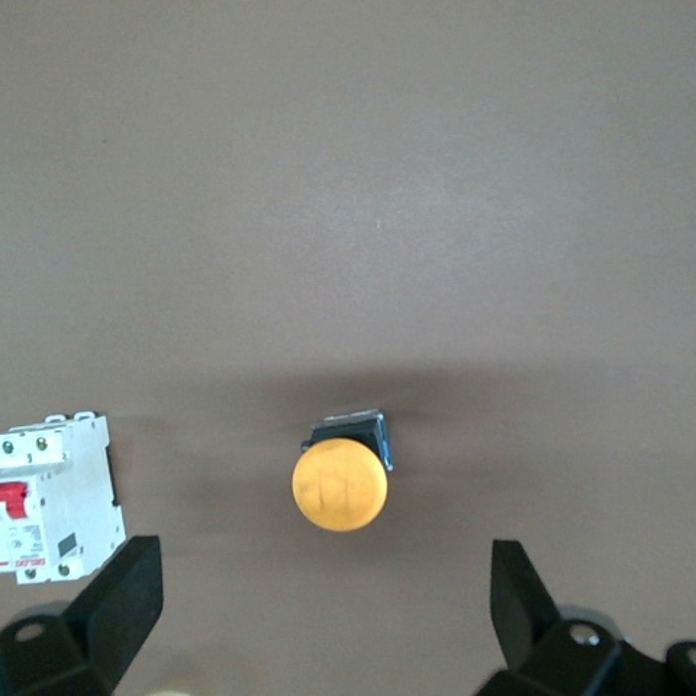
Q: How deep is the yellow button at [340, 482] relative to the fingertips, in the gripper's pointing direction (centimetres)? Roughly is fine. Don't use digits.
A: Seven centimetres.
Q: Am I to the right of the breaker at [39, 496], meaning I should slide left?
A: Yes.
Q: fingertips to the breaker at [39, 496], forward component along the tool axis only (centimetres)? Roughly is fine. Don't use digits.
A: Nine centimetres.
